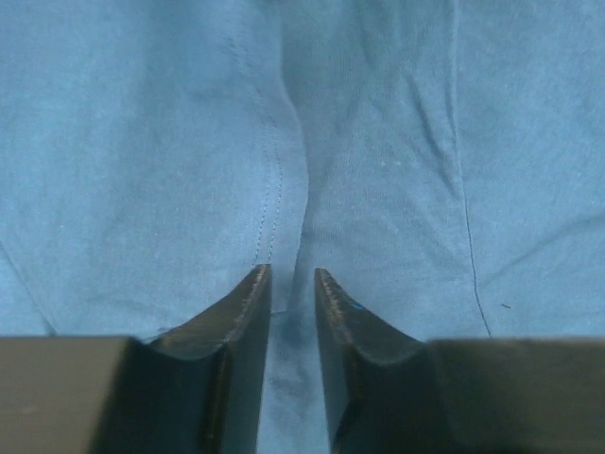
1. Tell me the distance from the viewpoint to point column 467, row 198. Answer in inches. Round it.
7 inches.
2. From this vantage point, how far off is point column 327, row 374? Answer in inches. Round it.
4 inches.
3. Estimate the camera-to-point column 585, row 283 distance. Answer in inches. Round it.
7 inches.
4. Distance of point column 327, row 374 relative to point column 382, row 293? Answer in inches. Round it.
3 inches.
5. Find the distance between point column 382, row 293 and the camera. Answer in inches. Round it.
7 inches.
